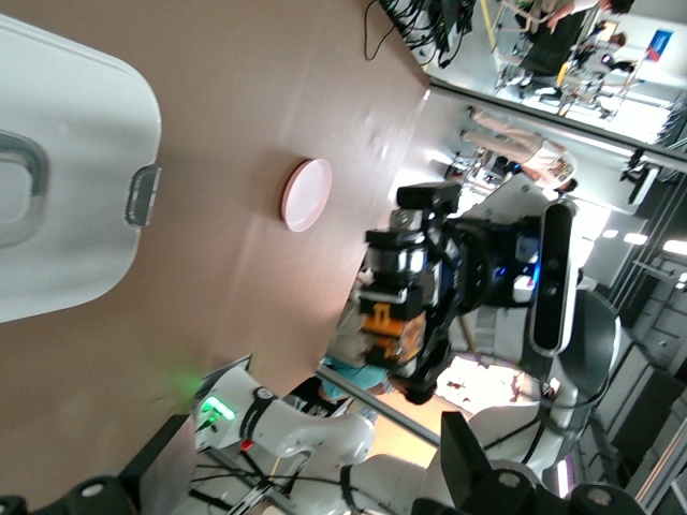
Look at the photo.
Operator: For this image, determine the depth of the surface at (265,427).
Robot: Its depth is about 92.4 centimeters.
Operator: which is nearer, the held switch at (386,318) or the box at (64,161)
Robot: The held switch, by the look of it.
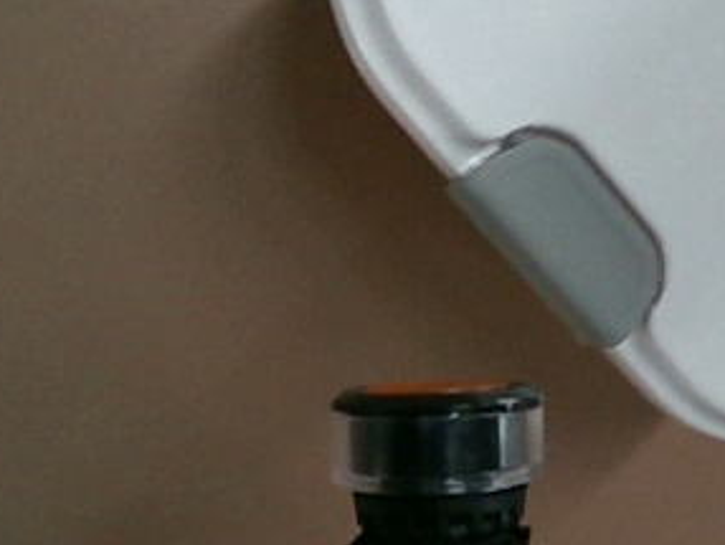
Operator: For this image, determine the depth of the orange switch at (434,472).
Robot: Its depth is about 15.1 centimeters.
Operator: which is nearer, the surface at (622,462) or the surface at (721,277)
Robot: The surface at (721,277), by the look of it.
